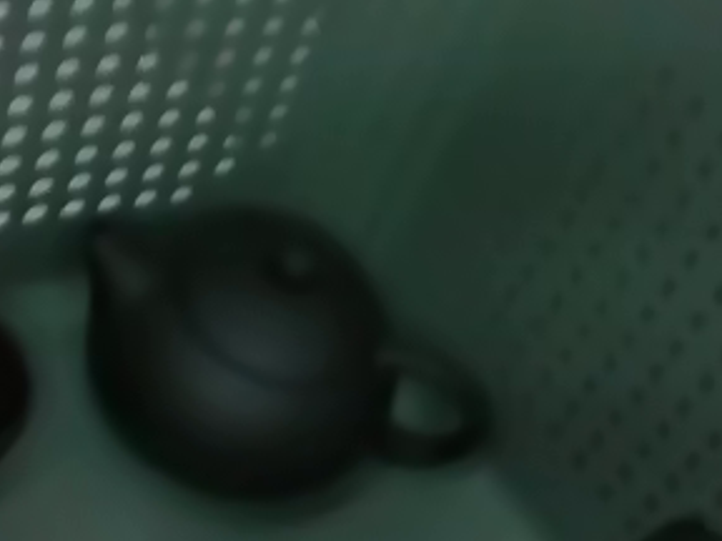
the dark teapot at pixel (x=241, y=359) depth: 36.6cm.
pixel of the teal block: No teal block visible.
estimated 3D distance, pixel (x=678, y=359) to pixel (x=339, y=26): 11.9cm.
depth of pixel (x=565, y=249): 38.7cm.
